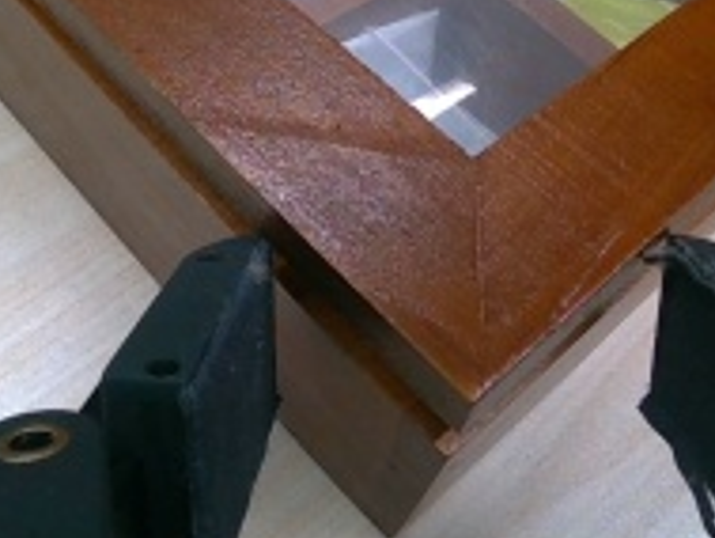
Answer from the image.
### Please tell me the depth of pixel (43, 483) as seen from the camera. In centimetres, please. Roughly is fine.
I'd estimate 6 centimetres.

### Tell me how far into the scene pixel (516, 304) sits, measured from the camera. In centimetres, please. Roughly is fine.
Roughly 8 centimetres.

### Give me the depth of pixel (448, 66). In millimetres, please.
134 millimetres, roughly.

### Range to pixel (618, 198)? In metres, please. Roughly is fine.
I'd estimate 0.09 metres.

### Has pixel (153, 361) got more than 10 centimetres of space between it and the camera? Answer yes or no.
no

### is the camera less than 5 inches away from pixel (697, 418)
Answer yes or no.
yes

